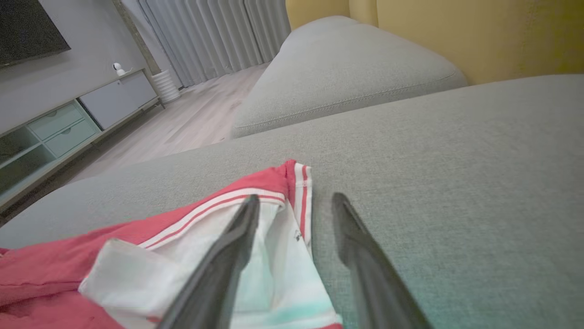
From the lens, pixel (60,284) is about 17.2 centimetres away.
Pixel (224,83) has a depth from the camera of 289.5 centimetres.
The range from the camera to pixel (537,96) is 23.6 centimetres.
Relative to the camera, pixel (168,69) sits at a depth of 332.2 centimetres.
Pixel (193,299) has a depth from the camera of 6.3 centimetres.
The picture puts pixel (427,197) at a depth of 16.2 centimetres.
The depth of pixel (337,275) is 13.6 centimetres.
